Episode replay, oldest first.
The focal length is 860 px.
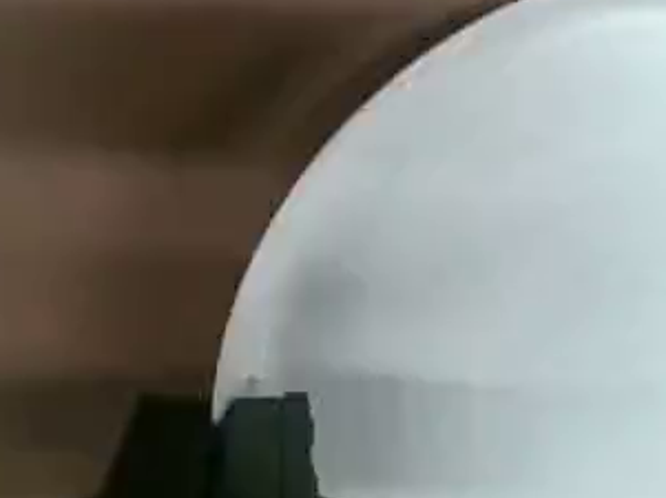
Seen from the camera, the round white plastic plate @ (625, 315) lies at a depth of 0.192 m.
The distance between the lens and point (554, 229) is 0.181 m.
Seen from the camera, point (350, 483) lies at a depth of 0.192 m.
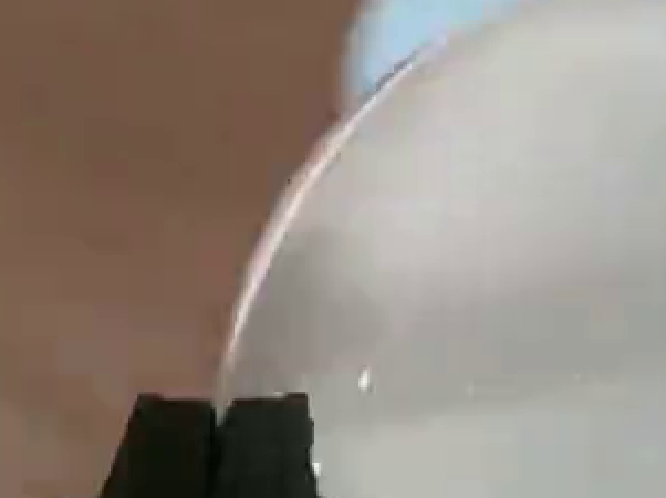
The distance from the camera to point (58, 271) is 0.637 m.
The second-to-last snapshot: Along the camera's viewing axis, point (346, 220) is 0.171 m out.
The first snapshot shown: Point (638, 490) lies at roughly 0.207 m from the camera.
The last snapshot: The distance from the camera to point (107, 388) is 0.670 m.
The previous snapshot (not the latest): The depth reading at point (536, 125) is 0.171 m.
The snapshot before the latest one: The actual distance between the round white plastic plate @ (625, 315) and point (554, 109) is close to 0.051 m.
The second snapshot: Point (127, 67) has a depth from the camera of 0.516 m.
